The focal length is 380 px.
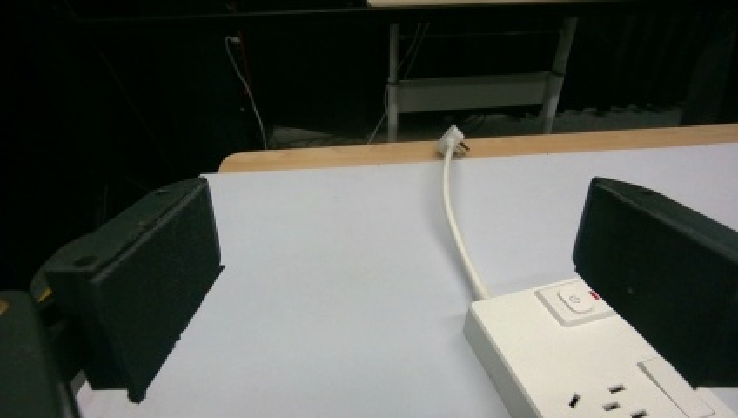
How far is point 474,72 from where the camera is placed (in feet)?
6.724

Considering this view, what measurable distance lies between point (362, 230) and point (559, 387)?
194 mm

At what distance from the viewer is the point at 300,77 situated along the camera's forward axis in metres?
2.004

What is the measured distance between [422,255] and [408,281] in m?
0.033

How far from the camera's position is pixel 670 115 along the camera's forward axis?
214.5cm

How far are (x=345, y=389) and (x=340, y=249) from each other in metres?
0.125

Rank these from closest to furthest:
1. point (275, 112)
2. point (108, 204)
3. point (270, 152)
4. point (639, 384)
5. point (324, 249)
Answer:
point (639, 384) → point (324, 249) → point (270, 152) → point (108, 204) → point (275, 112)

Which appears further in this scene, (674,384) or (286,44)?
(286,44)

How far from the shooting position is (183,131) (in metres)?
1.386

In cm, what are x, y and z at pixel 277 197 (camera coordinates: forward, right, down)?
(38.8, -9.4, -1.2)

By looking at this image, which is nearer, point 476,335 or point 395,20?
point 476,335

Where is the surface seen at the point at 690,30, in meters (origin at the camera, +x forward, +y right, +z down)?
(1.945, 1.663, -0.927)

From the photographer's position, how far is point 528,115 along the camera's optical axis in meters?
2.089

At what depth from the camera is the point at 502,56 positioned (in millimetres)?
2002

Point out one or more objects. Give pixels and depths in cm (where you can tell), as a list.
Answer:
- strip [564,357]: 19.9 cm
- plug [453,138]

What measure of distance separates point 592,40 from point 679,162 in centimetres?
197.3

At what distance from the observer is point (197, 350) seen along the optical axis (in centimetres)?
23.5

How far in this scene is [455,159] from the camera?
0.477m
